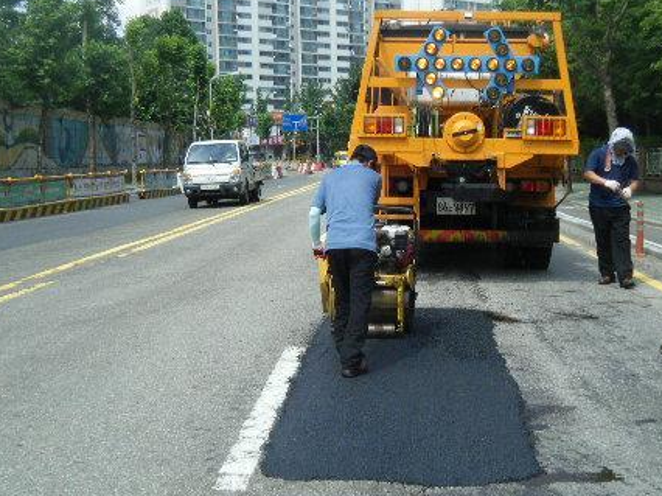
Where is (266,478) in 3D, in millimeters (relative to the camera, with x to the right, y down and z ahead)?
(-297, 1062, 4435)

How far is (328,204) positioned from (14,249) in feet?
35.8

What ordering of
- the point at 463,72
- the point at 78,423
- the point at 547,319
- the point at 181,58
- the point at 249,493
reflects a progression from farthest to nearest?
the point at 181,58 → the point at 463,72 → the point at 547,319 → the point at 78,423 → the point at 249,493

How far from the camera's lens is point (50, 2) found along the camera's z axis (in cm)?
4117

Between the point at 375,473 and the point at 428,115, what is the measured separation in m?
7.52

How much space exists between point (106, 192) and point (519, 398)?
31.1 metres

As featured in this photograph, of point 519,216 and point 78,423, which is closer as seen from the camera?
point 78,423

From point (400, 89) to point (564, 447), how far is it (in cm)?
746

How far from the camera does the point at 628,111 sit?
44108mm

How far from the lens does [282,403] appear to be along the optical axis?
18.8 feet

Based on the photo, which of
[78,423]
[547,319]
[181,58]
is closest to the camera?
[78,423]

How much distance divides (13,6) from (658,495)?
212 feet

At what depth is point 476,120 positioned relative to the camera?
36.0 ft

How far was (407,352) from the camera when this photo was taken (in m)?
7.14

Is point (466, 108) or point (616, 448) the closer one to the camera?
point (616, 448)

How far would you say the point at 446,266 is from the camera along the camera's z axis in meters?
12.7

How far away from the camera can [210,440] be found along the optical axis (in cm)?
503

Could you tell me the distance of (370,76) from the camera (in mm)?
11750

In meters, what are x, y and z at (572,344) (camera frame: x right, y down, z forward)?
(1.91, 0.76, 7.52)

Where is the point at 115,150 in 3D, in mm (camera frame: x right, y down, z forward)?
(-12420, -5656, 55714)

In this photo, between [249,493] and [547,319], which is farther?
[547,319]

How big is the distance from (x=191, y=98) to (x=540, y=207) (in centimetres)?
6077

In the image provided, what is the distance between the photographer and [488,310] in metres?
9.13
